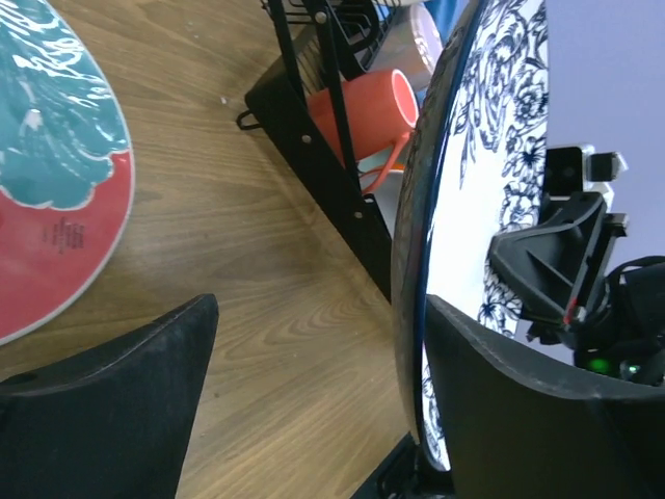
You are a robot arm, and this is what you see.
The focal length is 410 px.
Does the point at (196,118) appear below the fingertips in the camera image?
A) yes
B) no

B) no

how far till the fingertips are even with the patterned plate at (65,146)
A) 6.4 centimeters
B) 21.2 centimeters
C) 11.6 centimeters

C) 11.6 centimeters

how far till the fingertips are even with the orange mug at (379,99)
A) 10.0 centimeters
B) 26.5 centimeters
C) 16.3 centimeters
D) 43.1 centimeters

B) 26.5 centimeters

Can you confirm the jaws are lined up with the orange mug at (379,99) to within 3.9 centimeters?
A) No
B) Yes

A) No

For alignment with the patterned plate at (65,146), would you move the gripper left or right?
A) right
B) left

B) left

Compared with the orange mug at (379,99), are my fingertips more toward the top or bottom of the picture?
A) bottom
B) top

A) bottom

